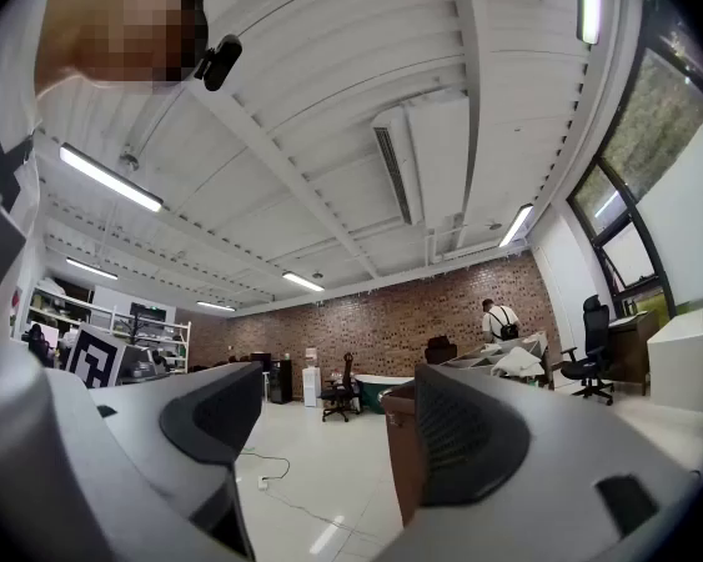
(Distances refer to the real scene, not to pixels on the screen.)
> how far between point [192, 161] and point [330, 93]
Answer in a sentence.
In the real scene, point [192, 161] and point [330, 93] are separated by 1.43 metres, point to point.
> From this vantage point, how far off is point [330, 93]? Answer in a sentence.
The depth at point [330, 93] is 1.02 metres.
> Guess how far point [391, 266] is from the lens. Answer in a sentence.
The image puts point [391, 266] at a depth of 4.24 metres.
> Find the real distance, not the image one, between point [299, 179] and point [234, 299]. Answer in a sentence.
The actual distance between point [299, 179] and point [234, 299] is close to 4.77 metres.
